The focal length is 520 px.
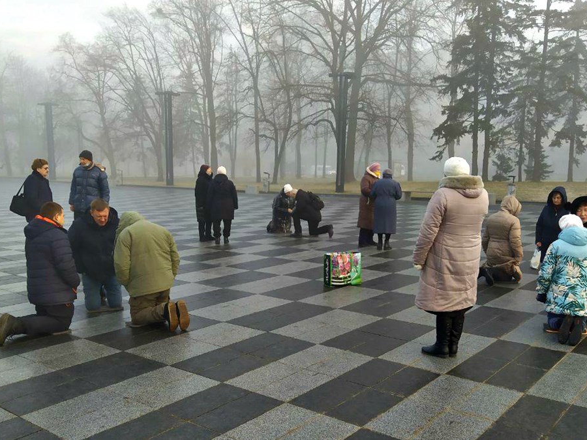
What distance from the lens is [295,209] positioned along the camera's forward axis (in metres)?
12.5

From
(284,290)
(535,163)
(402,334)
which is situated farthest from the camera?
(535,163)

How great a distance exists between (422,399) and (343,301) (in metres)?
2.96

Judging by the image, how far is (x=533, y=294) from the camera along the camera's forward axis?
726cm

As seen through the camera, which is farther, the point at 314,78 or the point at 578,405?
the point at 314,78

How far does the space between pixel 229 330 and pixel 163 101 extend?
39.9 meters

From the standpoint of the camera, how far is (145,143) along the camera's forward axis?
254ft

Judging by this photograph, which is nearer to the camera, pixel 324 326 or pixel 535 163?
pixel 324 326

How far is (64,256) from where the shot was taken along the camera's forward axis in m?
5.45

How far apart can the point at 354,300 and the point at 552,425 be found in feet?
11.7

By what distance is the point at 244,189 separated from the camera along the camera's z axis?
3560 cm

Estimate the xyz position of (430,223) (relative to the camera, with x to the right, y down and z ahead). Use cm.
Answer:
(118, 3, 451)

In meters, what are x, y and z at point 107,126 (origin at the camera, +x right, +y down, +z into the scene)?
(-18.85, -9.44, 53.28)

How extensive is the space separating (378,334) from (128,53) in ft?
160

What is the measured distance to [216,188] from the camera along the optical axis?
1133cm

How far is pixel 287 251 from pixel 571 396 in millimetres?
7102

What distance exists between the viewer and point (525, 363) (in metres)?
4.75

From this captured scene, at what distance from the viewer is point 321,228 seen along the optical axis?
12634 mm

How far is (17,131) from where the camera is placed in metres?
66.6

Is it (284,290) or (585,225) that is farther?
(284,290)

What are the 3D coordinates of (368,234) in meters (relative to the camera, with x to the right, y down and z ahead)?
(1.62, 0.31, 11.25)

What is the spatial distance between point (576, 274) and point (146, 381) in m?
4.20

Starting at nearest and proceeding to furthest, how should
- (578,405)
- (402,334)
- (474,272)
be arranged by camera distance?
(578,405)
(474,272)
(402,334)
